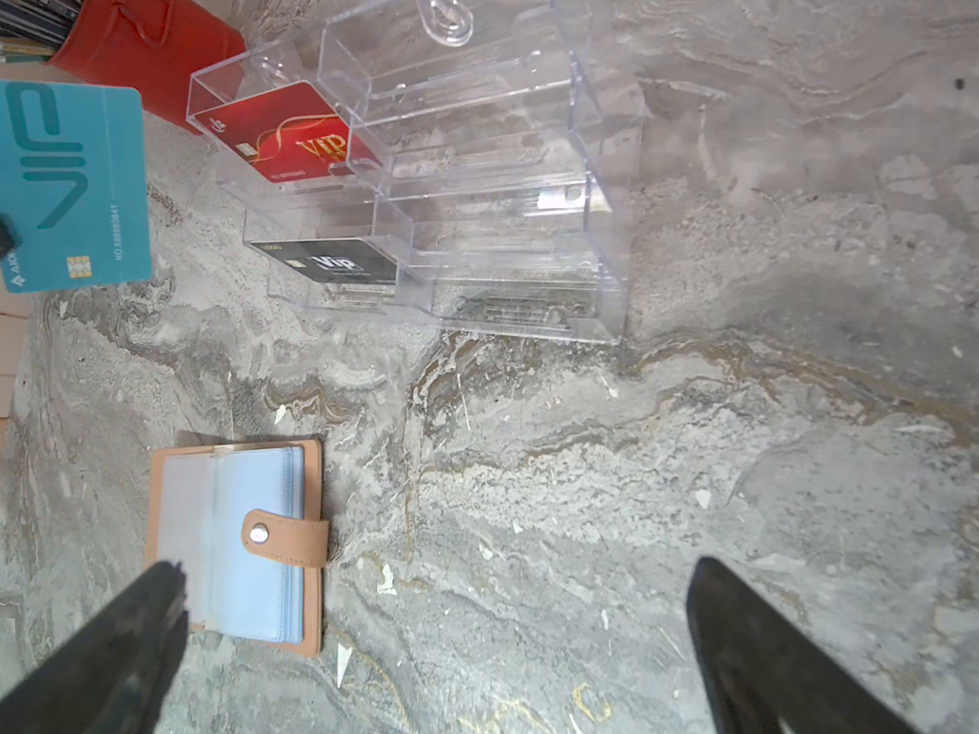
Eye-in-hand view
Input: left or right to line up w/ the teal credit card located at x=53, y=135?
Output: Left, no doubt.
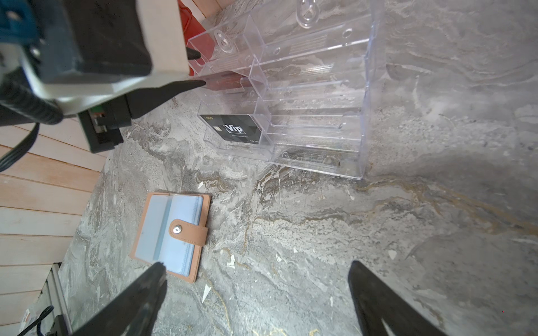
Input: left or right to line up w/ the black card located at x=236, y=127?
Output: Left, no doubt.
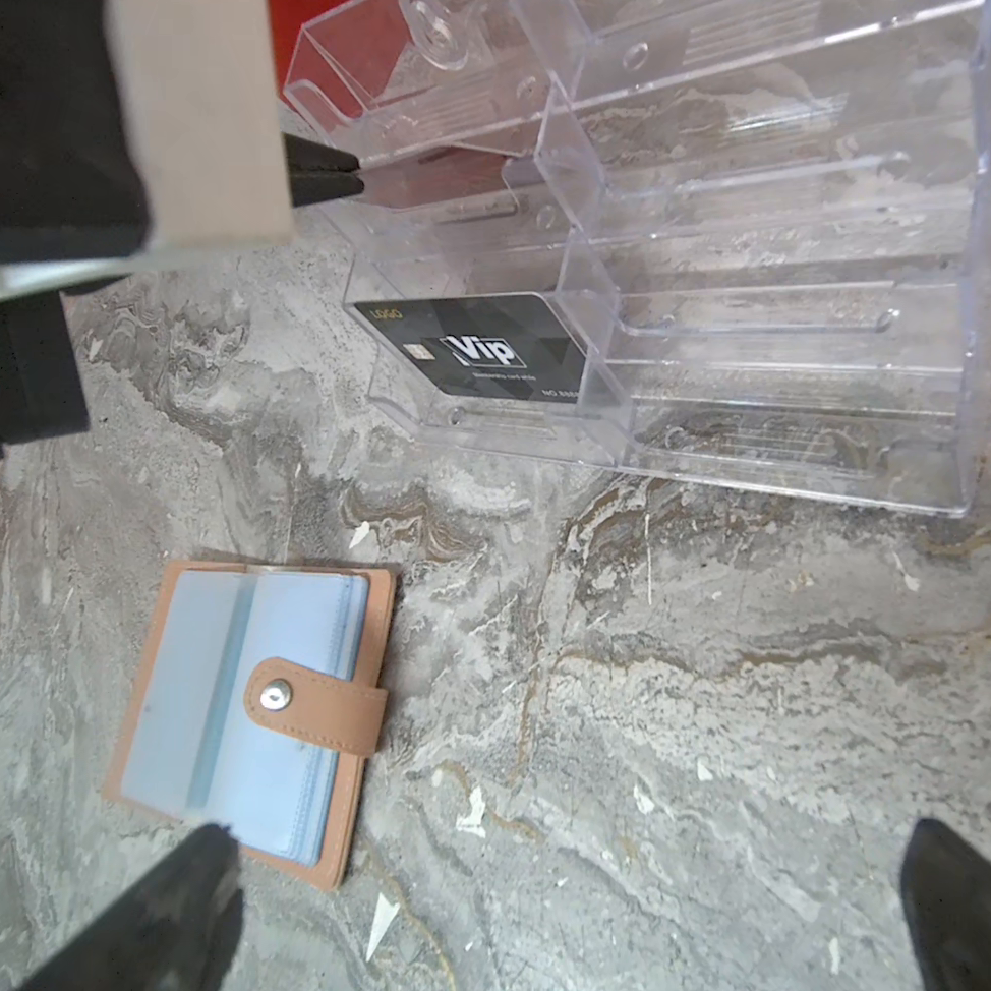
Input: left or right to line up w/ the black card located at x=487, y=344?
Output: Left, no doubt.
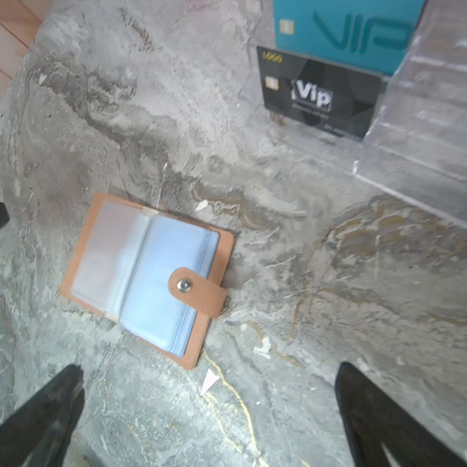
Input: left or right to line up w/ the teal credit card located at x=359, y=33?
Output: Right, no doubt.
